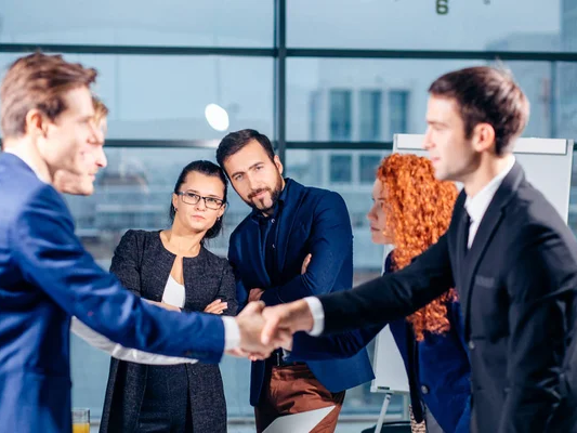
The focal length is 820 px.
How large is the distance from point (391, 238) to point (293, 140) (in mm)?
3419

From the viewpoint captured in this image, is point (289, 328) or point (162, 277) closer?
point (289, 328)

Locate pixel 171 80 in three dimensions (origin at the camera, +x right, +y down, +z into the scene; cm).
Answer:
(-89, -103, 624)

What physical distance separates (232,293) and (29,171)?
1639mm

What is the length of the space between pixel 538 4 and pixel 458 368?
527cm

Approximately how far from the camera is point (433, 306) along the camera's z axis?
2294mm

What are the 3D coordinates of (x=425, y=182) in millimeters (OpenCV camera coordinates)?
(416, -103, 2489)

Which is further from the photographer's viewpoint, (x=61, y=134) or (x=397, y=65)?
(x=397, y=65)

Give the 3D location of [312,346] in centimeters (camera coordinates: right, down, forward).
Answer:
(7, 38, 239)

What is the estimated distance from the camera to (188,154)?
602cm

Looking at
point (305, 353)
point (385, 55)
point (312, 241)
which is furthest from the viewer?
point (385, 55)

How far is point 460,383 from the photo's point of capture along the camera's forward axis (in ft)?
7.53

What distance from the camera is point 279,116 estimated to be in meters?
5.95

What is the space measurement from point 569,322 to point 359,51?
15.1 feet

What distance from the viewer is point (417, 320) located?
92.2 inches

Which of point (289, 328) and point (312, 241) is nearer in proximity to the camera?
point (289, 328)

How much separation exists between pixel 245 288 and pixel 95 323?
1.58 m

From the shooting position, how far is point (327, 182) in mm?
6450

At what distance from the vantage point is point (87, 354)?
7852 mm

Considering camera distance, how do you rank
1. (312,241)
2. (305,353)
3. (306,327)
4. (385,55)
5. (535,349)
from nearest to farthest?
(535,349) < (306,327) < (305,353) < (312,241) < (385,55)

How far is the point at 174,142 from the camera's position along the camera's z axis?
587 centimetres

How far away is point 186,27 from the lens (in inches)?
244

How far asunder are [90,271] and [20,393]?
0.29 m
